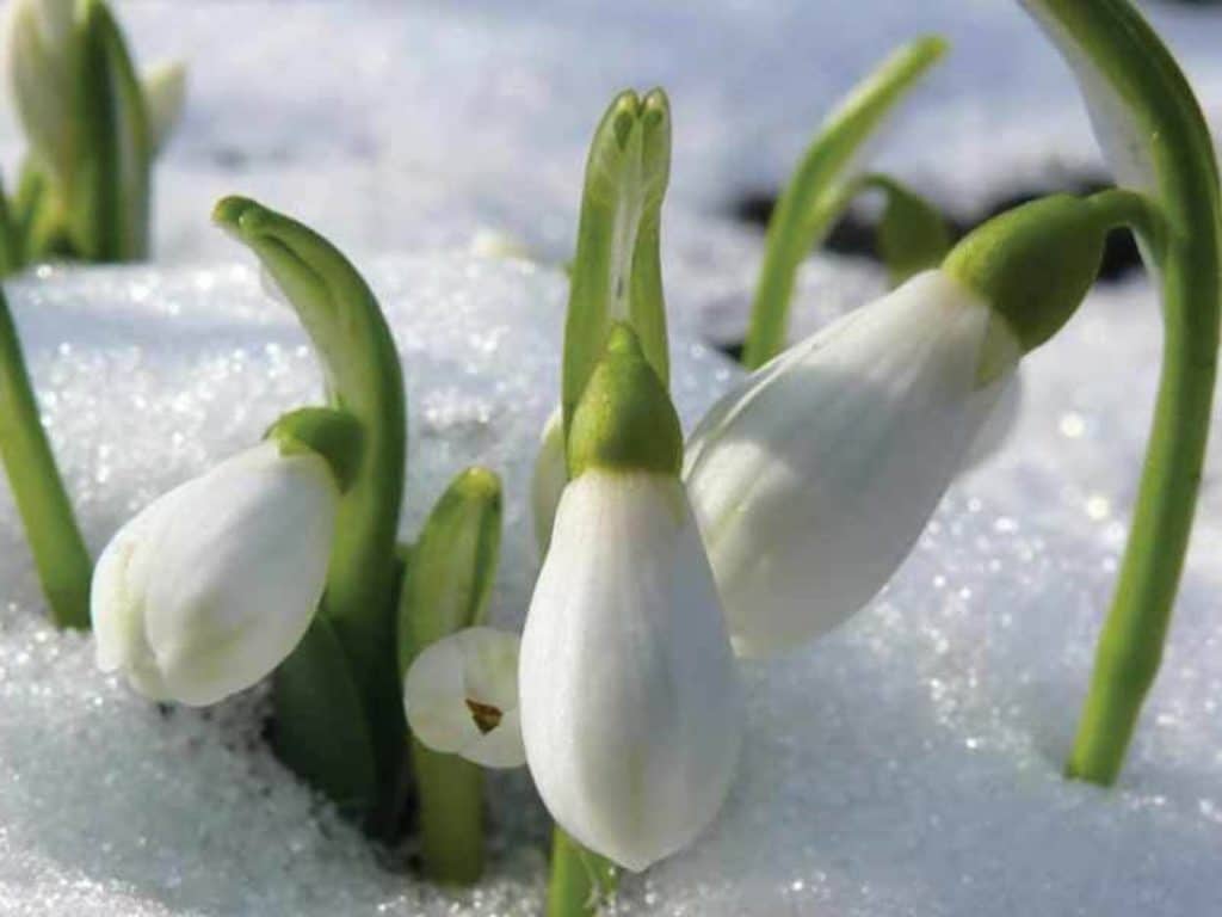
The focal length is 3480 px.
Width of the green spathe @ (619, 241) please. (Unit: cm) 0.5
